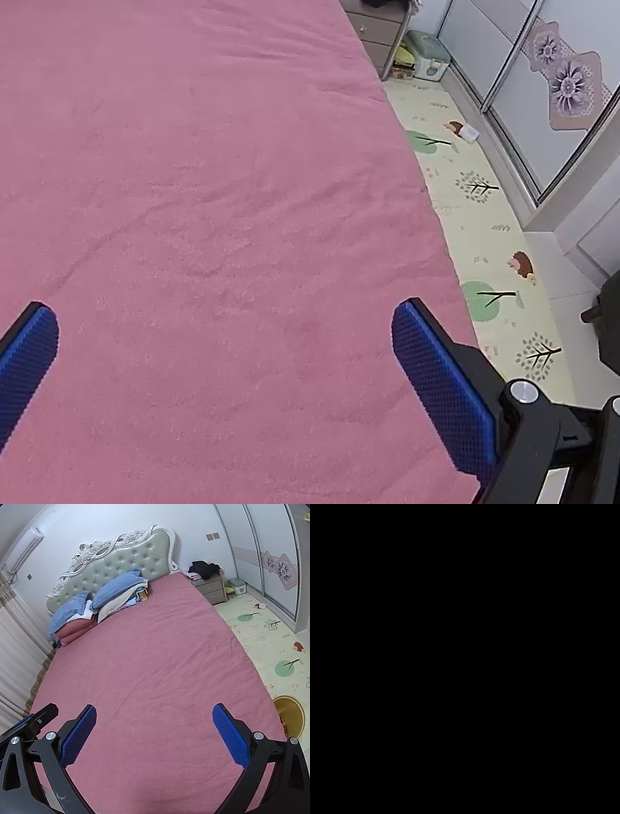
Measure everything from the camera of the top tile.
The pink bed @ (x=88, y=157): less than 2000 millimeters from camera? Yes
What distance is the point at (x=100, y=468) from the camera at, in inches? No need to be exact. 16
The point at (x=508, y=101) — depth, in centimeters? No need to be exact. 173
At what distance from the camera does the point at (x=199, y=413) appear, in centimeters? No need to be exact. 48
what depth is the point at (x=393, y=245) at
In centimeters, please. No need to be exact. 71
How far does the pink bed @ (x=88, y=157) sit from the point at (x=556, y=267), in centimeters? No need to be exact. 179
